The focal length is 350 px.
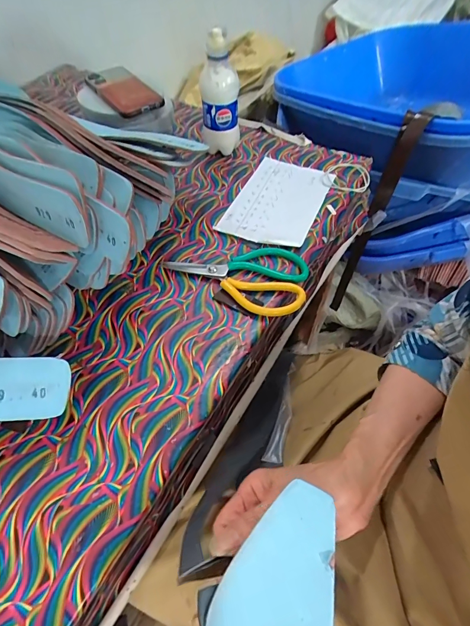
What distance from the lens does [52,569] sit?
0.283 meters

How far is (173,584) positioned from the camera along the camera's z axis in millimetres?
341

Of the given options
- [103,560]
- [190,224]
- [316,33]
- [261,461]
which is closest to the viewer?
[103,560]

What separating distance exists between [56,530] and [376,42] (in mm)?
1189

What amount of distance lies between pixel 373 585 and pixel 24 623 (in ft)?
0.946

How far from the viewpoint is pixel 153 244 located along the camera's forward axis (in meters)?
0.493

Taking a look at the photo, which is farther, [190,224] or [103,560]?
[190,224]

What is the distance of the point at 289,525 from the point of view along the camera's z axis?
236 mm

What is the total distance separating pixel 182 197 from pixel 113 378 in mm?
306

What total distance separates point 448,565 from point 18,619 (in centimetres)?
34.5

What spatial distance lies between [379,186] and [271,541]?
1.997 ft

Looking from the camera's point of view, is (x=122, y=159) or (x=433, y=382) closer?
(x=433, y=382)

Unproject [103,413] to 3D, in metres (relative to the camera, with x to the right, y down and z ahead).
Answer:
(-0.135, 0.103, 0.356)

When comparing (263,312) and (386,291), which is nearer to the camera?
(263,312)

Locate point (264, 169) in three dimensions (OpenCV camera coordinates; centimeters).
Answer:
(5.0, -24.0, 58.3)

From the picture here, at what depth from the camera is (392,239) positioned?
2.380ft

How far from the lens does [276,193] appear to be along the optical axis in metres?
0.551

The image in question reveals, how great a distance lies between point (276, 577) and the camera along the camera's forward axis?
22.7 cm

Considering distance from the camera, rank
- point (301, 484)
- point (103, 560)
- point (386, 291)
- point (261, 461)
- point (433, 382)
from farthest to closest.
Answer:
point (386, 291) → point (261, 461) → point (433, 382) → point (103, 560) → point (301, 484)

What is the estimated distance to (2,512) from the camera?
12.02 inches

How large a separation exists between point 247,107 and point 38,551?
0.997 meters

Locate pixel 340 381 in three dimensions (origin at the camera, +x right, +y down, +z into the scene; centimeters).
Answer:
(14.8, 9.6, 48.7)

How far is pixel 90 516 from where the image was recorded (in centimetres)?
30.3
